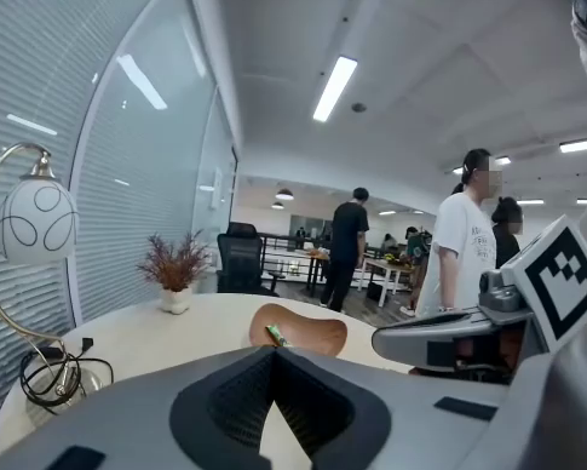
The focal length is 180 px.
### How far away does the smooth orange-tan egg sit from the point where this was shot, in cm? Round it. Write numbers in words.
Not in view.

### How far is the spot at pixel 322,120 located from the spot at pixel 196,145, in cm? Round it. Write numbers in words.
Two hundred seventeen centimetres.

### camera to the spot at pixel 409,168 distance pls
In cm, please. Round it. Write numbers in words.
Three hundred seventy-six centimetres.

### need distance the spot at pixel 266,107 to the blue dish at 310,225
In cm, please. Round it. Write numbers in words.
No blue dish in this image.

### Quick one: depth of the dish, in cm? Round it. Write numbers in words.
Forty-six centimetres.

